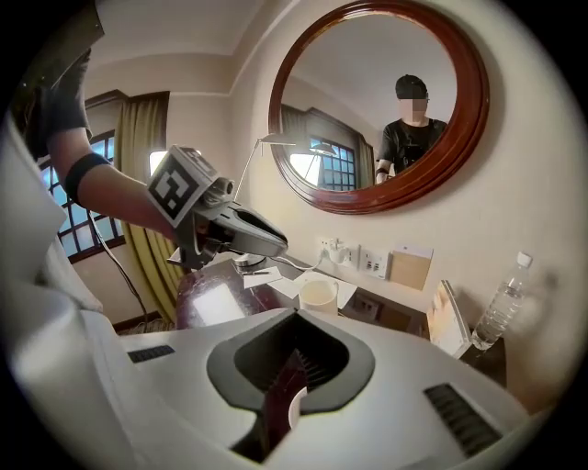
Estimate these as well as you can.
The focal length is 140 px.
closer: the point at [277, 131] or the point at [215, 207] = the point at [215, 207]
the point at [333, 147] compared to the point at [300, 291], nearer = the point at [300, 291]
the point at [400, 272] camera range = 32.0 cm
